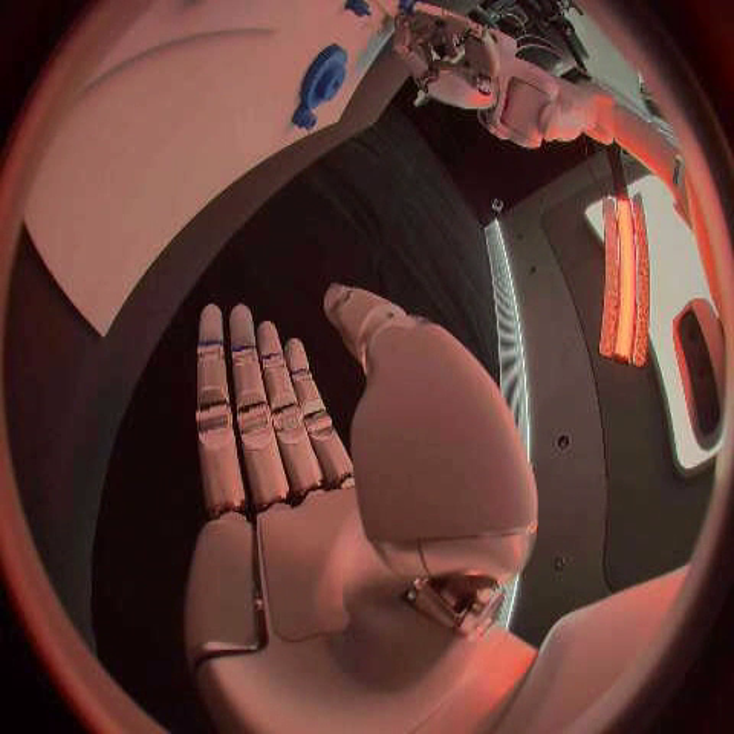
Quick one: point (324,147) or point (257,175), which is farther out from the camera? Point (324,147)
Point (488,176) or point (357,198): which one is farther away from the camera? Point (488,176)
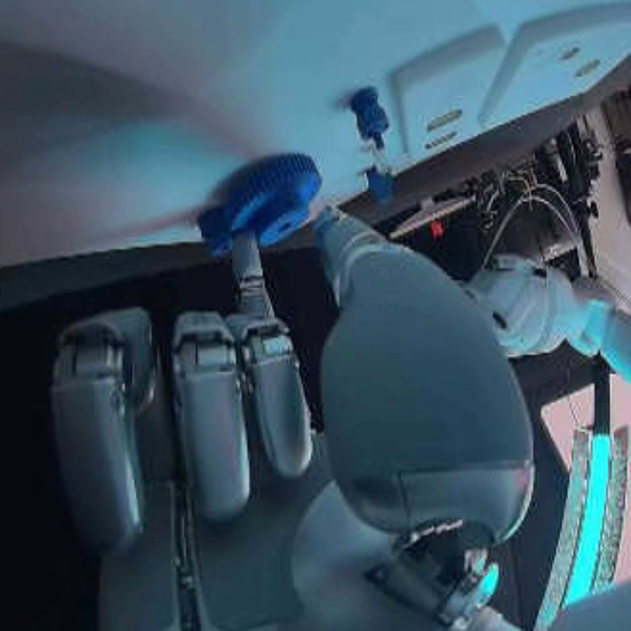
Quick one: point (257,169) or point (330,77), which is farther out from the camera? Point (257,169)
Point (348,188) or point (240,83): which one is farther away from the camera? Point (348,188)
